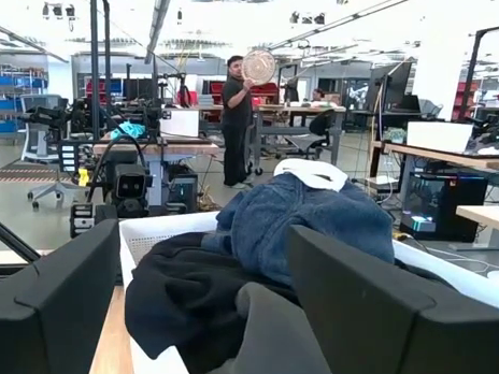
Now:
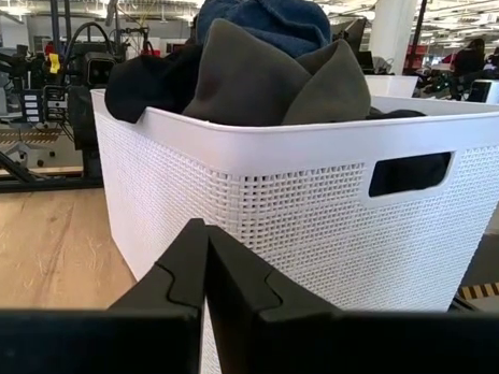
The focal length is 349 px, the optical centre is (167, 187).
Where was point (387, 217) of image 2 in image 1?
out of view
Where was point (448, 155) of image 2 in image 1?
out of view
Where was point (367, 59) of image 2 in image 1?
[413, 104]
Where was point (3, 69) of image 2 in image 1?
[44, 121]
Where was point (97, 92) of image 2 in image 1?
[120, 243]
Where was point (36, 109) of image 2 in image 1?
[72, 159]
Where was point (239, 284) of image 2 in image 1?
on the gripper
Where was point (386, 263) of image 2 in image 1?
out of view
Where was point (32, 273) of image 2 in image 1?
out of view
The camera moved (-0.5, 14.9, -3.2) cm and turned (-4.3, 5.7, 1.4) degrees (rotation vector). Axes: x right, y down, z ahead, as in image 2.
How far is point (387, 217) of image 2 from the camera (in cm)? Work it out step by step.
Match in image 1: out of view, so can't triangulate
Estimated depth ~ 23.5 cm
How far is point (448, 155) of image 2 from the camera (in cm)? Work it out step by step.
Match in image 1: out of view, so can't triangulate
Estimated depth ~ 24.0 cm
